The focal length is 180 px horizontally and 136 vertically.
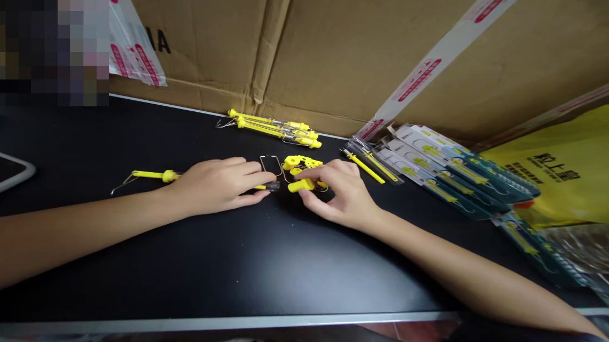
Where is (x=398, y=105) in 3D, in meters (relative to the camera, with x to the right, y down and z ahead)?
(0.171, -0.166, 0.383)

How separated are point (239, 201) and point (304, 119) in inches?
10.76

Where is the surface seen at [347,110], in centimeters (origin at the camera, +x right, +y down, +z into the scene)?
(8.0, -15.8, 38.1)

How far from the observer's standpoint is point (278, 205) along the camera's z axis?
9.74 inches

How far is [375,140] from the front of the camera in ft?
1.536

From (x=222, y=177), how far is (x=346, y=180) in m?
0.139

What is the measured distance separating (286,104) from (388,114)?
0.679 ft

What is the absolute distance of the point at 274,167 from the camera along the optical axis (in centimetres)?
29.5

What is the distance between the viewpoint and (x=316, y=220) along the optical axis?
259mm

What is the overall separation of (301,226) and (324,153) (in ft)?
0.655

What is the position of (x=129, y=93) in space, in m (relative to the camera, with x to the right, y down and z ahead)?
(-0.317, -0.187, 0.270)

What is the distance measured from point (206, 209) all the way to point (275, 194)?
0.311 feet

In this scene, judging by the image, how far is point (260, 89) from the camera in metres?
0.309

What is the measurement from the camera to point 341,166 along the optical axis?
246 mm

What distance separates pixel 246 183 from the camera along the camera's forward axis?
193 mm

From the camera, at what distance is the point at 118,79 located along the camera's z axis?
0.250 meters

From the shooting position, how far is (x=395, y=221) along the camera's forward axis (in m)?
0.255
